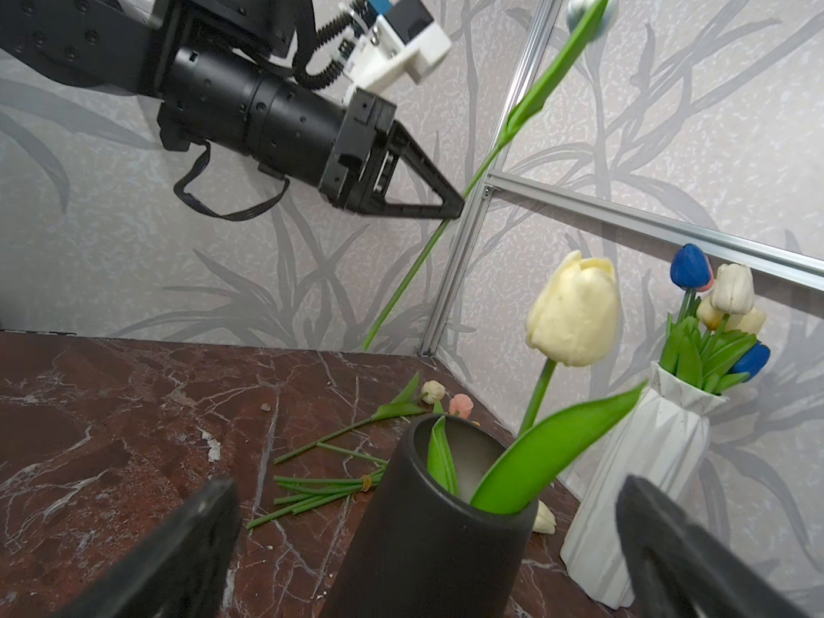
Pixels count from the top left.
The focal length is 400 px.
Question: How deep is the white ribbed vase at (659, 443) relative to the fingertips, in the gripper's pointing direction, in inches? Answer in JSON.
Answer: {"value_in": 8.5}

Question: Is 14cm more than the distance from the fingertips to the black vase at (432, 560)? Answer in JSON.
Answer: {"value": true}

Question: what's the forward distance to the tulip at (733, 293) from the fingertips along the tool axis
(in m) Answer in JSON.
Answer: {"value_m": 0.249}

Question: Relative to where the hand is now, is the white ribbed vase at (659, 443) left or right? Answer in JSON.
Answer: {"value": "right"}

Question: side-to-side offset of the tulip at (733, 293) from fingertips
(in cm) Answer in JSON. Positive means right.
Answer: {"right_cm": 28.8}

